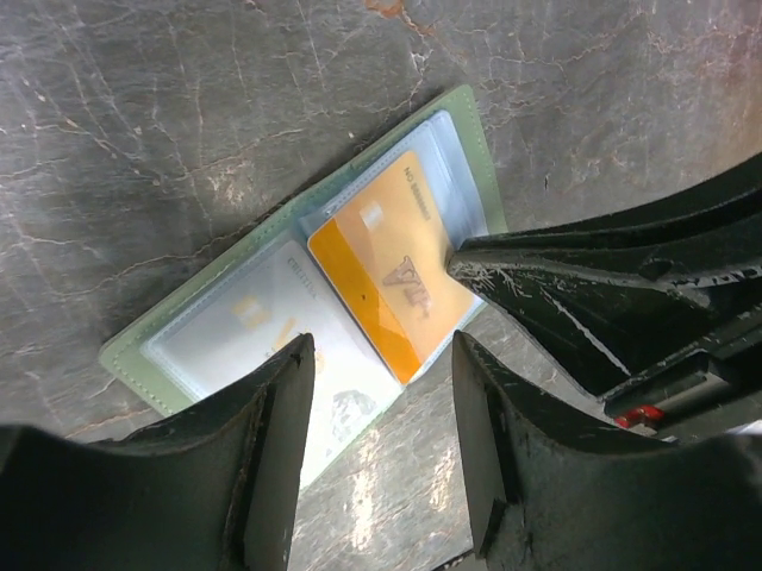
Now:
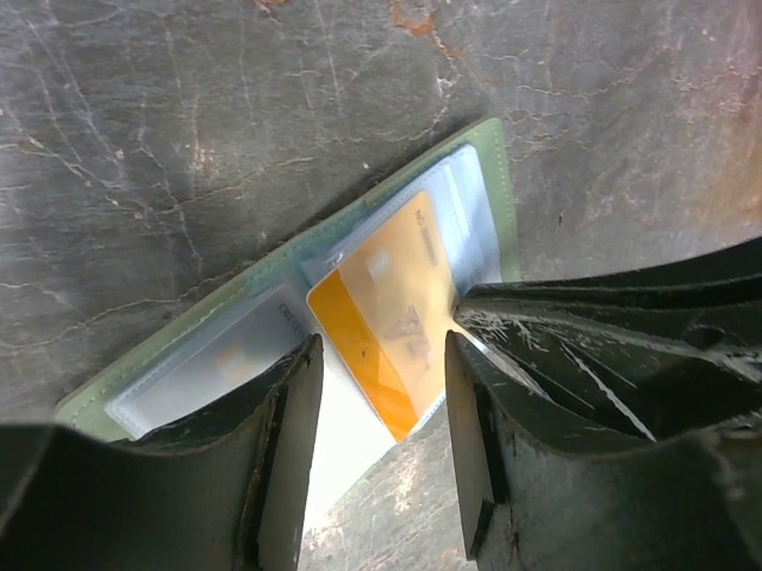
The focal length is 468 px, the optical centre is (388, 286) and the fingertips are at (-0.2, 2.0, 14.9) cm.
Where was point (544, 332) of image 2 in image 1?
[524, 278]
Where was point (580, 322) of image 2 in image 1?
[551, 266]
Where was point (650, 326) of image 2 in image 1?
[611, 264]
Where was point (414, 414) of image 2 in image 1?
[416, 358]
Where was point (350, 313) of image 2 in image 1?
[348, 259]
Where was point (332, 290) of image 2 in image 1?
[330, 237]
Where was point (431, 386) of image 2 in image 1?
[431, 334]
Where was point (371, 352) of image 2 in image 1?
[370, 296]
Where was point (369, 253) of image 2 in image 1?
[362, 205]
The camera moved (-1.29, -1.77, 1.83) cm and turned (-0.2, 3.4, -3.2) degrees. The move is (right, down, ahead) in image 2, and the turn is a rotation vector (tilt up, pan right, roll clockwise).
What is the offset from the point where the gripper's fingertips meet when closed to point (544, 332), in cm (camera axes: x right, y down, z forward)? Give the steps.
Same point in image 1: (524, 278)
Lens distortion: small
Corrected for the turn = (524, 278) rotated by (0.2, -3.4, 3.2) degrees = (495, 283)
Parallax in x = 495 - 544 = -49 px
Pixels from centre = 495 - 388 = 107 px
Depth = (focal length * move right - pixels from centre * move ahead) / parallax = (468 * (-1.29) - 107 * 1.83) / (-49) = (-603.72 - 195.81) / (-49) = -799.53 / (-49) = 16.3 cm
Right of the camera = (x - centre x) * depth / focal length = (544 - 388) * 16.3 / 468 = 5.4 cm
Down from the camera = (y - centre y) * depth / focal length = (332 - 286) * 16.3 / 468 = 1.6 cm
From the fingertips = (right, down, depth) - fingertips = (5.4, 1.6, 16.3) - (-0.2, 2.0, 14.9) = (5.6, -0.4, 1.4) cm
Between the fingers? no
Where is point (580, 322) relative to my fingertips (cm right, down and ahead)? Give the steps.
Same point in image 1: (551, 266)
Lens distortion: small
Corrected for the turn = (551, 266) rotated by (0.2, -3.4, 3.2) degrees = (521, 273)
Parallax in x = 521 - 580 = -59 px
Pixels from centre = 521 - 388 = 133 px
Depth = (focal length * move right - pixels from centre * move ahead) / parallax = (468 * (-1.29) - 133 * 1.83) / (-59) = (-603.72 - 243.39) / (-59) = -847.11 / (-59) = 14.4 cm
Right of the camera = (x - centre x) * depth / focal length = (580 - 388) * 14.4 / 468 = 5.9 cm
Down from the camera = (y - centre y) * depth / focal length = (322 - 286) * 14.4 / 468 = 1.1 cm
From the fingertips = (right, down, depth) - fingertips = (5.9, 1.1, 14.4) - (-0.2, 2.0, 14.9) = (6.1, -0.9, -0.5) cm
Between the fingers? no
